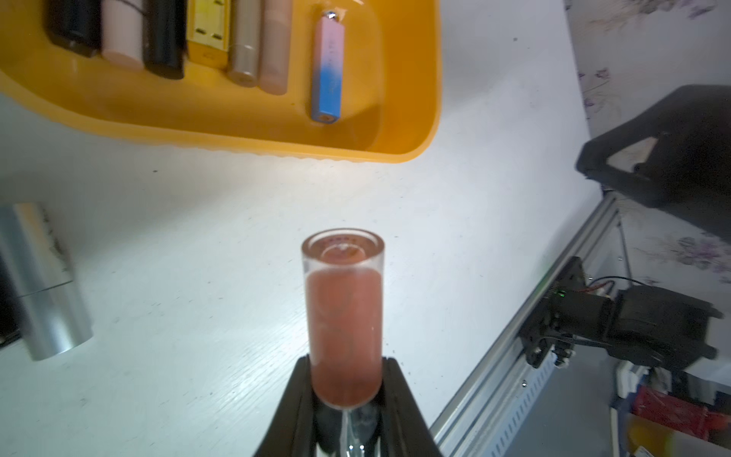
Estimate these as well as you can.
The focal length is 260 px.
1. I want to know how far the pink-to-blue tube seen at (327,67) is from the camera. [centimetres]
It's about 20.2cm away.
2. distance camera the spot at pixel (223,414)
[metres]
I'd say 0.189m.
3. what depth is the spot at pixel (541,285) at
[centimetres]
I'd say 41.1cm.
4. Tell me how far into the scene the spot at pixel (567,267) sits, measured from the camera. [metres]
Roughly 0.443m from the viewpoint.
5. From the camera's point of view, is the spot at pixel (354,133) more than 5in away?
yes
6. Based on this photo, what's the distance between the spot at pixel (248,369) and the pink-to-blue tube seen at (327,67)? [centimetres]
Around 22.8cm.
